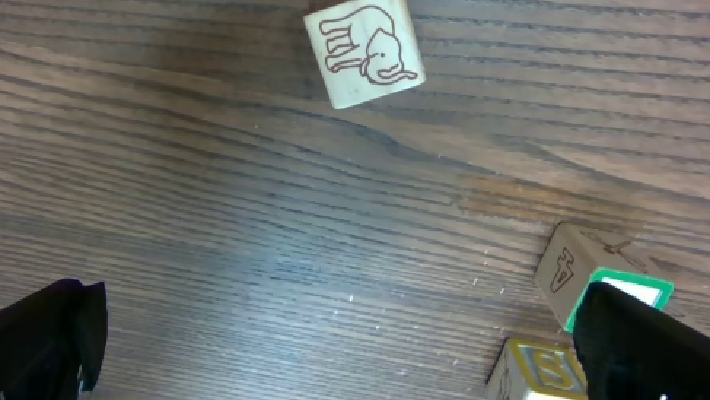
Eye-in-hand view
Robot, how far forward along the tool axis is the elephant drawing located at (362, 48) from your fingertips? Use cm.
6.6 cm
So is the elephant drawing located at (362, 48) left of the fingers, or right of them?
Right
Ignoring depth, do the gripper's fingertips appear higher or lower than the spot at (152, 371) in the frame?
Higher
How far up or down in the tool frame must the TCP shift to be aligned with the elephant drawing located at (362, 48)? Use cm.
3.5 cm up
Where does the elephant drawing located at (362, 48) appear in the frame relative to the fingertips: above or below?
Above
